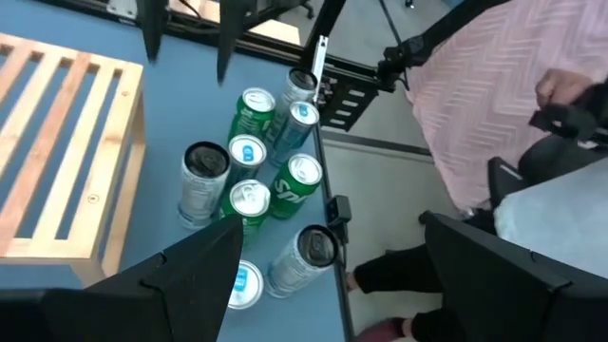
Prompt: Approach-axis distance from fingertips to the canned beverage at pixel (298, 177), please.
Response: 33.3 cm

Prompt: Tell me how to nudge the arm so it's aiming right at the can at pixel (309, 255).
Response: 0.9 cm to the left; 15.9 cm down

Prompt: How far do the fingertips need to slide left or right to match up with the canned beverage at pixel (298, 177)?
Response: 2.4 cm to the left

Prompt: What is the distance between the camera and the can at pixel (309, 255)?
Response: 36.4 cm

